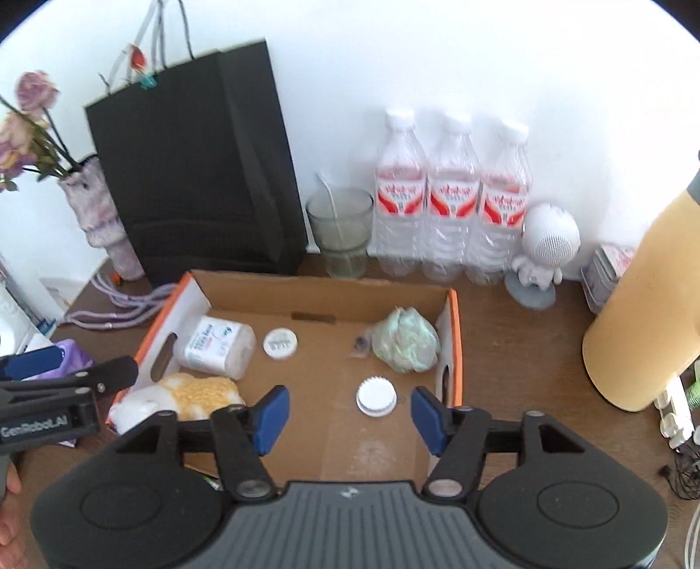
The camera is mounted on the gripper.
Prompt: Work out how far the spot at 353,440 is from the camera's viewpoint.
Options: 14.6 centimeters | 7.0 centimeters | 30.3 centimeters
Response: 30.3 centimeters

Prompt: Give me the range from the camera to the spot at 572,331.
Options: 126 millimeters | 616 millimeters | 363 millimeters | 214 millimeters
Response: 363 millimeters

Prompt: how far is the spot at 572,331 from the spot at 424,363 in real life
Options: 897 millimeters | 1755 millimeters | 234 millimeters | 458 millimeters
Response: 234 millimeters

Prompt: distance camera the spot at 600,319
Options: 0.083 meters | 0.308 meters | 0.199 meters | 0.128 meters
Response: 0.308 meters

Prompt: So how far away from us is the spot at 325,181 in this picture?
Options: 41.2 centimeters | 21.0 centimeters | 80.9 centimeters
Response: 41.2 centimeters

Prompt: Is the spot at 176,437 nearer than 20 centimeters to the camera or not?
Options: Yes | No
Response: Yes

